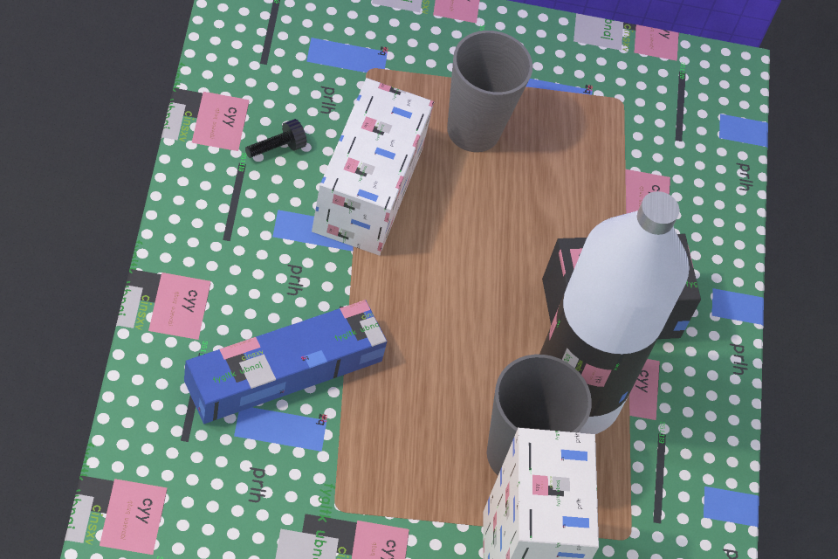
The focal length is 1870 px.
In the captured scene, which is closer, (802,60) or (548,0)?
(548,0)

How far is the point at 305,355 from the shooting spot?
1.652 meters

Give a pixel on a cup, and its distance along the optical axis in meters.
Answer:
(536, 402), 1.652 meters

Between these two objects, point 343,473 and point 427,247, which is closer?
point 343,473

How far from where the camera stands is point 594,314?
1528 mm

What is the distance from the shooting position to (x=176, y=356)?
1.678 meters

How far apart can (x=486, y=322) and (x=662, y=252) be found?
0.994 feet

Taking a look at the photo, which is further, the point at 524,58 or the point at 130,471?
the point at 524,58

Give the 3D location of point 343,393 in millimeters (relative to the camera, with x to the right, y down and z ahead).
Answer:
(-68, 102, 1682)

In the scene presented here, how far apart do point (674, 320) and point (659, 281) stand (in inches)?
9.76

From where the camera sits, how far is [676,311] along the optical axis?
1.715 meters

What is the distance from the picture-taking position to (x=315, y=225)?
5.757 feet

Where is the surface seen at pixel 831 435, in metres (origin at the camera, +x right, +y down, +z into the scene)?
(0.553, 0.209, 2.511)

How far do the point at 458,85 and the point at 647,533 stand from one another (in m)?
0.452

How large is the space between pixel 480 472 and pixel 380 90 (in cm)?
37.6

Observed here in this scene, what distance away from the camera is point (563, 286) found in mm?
1701

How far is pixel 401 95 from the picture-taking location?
5.785ft

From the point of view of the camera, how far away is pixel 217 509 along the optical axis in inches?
63.26
